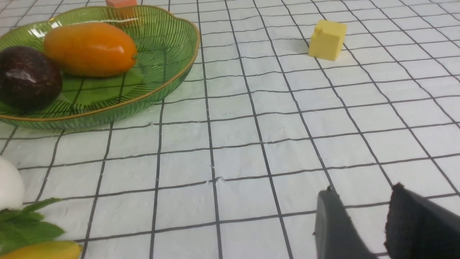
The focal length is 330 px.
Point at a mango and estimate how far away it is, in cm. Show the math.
Location: (91, 49)
Opposite edges: (43, 49), (136, 49)
Span in the image = 136 − 43 = 93 px
Actual span ≈ 10.4 cm
Distance = focal length × actual span ÷ span in the image = 330 × 10.4 ÷ 93 = 36.9 cm
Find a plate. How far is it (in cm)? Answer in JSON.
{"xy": [96, 101], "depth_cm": 35.8}
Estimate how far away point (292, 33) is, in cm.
46.7
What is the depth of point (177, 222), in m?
0.244
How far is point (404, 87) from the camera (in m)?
0.360
